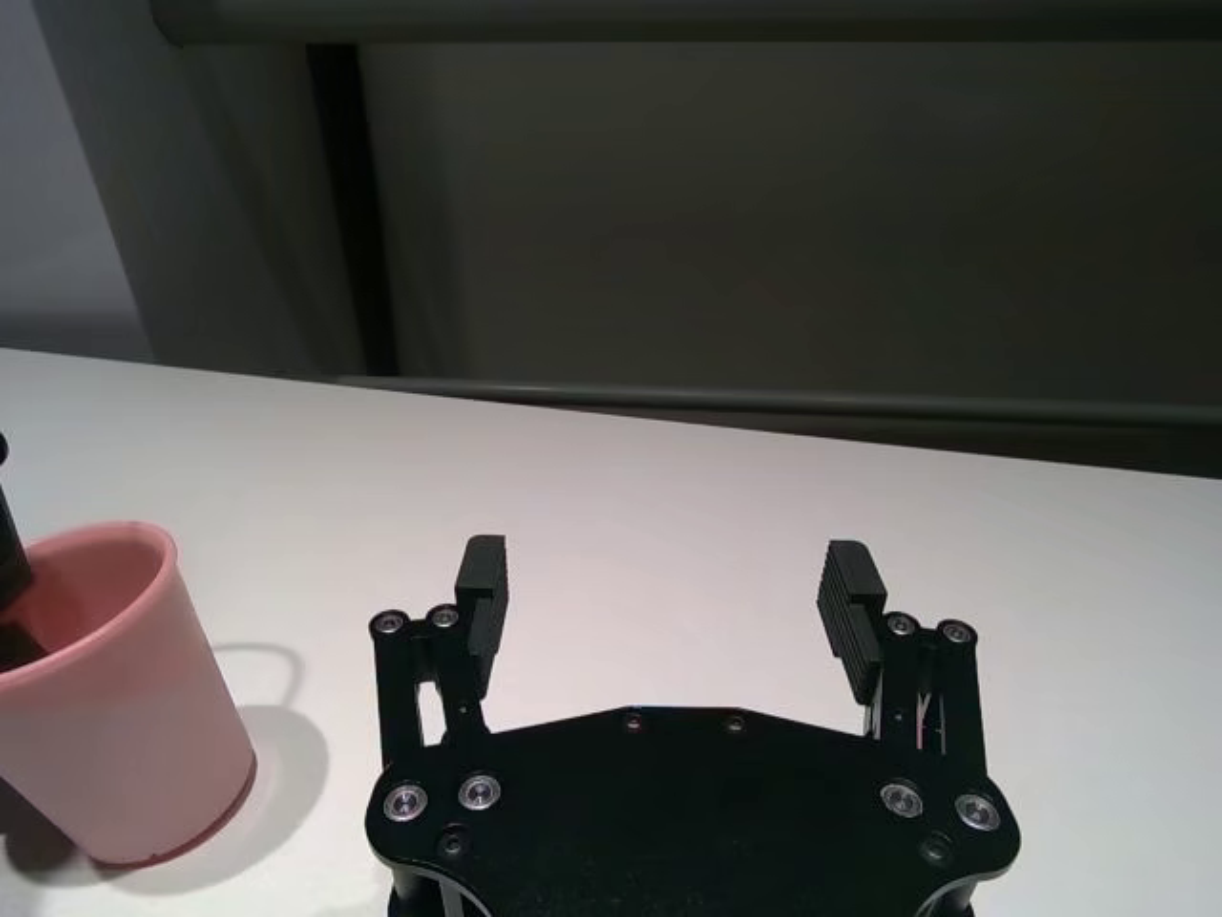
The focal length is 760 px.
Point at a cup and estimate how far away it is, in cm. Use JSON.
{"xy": [105, 709], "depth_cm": 18.6}
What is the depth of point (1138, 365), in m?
0.878
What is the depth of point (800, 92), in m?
0.775
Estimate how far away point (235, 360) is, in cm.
73.4
